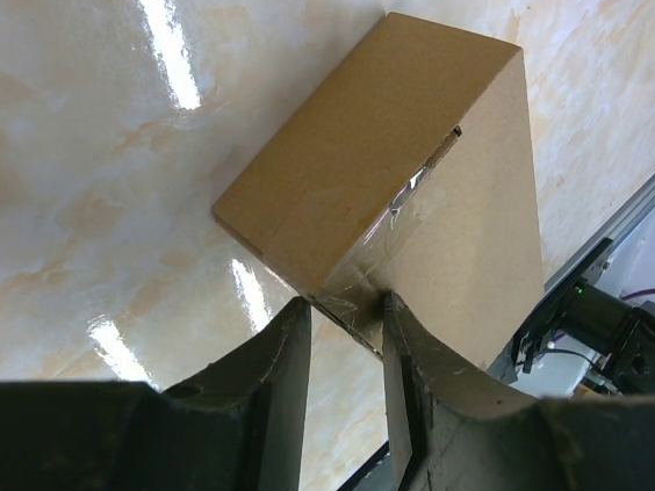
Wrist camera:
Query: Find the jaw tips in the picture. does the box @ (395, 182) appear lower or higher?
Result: The box @ (395, 182) is higher in the picture.
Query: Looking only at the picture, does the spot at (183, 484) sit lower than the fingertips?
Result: Yes.
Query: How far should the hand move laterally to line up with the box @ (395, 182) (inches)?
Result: Estimate: 0.5in to the right.
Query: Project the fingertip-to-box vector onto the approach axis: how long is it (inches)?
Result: Around 0.4in to go.
